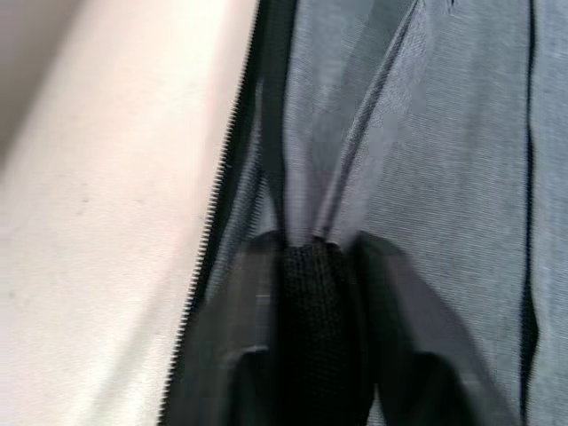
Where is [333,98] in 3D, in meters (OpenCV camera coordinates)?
(0.016, -0.036, 0.109)

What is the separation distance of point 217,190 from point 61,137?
55mm

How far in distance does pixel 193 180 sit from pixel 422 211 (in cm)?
7.4

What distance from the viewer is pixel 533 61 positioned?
13.6 centimetres

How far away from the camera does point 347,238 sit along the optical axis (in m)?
0.094

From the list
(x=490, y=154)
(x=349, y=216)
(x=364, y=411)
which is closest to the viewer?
(x=364, y=411)

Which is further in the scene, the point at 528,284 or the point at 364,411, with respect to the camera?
the point at 528,284

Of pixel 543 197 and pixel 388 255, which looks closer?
pixel 388 255

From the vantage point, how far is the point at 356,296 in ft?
0.251

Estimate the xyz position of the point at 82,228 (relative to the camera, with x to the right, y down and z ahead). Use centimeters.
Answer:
(-6.0, 0.5, 10.4)

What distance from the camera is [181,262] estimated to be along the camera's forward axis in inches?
4.04

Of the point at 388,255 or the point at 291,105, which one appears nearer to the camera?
the point at 388,255

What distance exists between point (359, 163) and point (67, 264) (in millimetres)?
91

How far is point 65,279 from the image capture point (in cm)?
10.0

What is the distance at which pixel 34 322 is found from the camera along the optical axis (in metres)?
0.096

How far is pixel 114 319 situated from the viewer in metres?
0.098

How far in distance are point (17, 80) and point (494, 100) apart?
16.7cm

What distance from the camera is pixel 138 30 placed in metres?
0.121

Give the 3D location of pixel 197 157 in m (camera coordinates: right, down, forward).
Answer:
(-0.026, -0.017, 0.110)

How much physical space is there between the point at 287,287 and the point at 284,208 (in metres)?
0.026

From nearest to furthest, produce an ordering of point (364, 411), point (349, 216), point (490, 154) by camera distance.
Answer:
point (364, 411)
point (349, 216)
point (490, 154)

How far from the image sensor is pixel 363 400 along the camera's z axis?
2.83 inches

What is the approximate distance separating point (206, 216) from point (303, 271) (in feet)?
0.132
